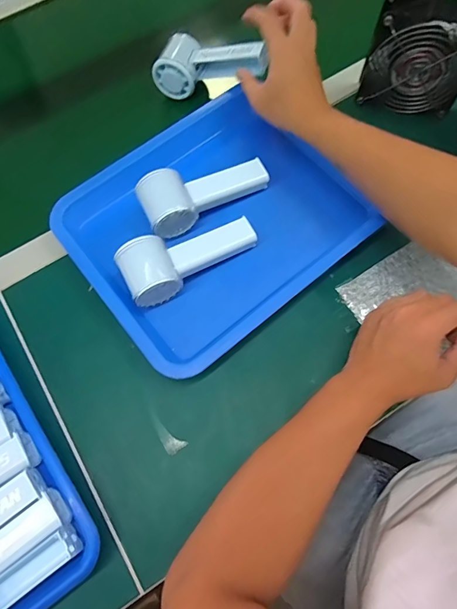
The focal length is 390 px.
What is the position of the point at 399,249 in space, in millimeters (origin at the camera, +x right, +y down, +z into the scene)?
(194, -62, 438)

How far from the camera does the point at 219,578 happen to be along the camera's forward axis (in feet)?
0.934

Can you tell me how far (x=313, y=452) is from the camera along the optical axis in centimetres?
35.0

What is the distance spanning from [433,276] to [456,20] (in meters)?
0.267

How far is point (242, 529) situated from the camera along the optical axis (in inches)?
12.33

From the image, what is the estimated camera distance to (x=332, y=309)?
42.1cm

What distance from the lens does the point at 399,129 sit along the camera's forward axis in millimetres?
521

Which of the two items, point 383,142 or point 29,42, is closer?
point 383,142

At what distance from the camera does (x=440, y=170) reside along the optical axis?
0.354m

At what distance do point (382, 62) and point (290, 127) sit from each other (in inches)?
5.65

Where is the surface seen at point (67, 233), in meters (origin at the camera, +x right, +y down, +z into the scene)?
(-0.182, -0.080, 0.438)

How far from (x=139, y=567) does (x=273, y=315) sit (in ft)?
0.880

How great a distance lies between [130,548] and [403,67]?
23.48 inches

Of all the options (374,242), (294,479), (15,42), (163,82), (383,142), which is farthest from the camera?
(15,42)

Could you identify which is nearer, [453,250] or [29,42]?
[453,250]

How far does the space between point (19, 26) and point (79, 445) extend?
0.774 metres

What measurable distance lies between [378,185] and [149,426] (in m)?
0.336

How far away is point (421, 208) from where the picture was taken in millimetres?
366

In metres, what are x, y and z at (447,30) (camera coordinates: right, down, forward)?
(0.231, -0.289, 0.410)

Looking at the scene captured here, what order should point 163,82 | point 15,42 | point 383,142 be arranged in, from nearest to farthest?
1. point 383,142
2. point 163,82
3. point 15,42

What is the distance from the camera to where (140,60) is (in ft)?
2.538

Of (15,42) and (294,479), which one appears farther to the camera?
(15,42)

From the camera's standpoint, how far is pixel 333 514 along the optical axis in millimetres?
494
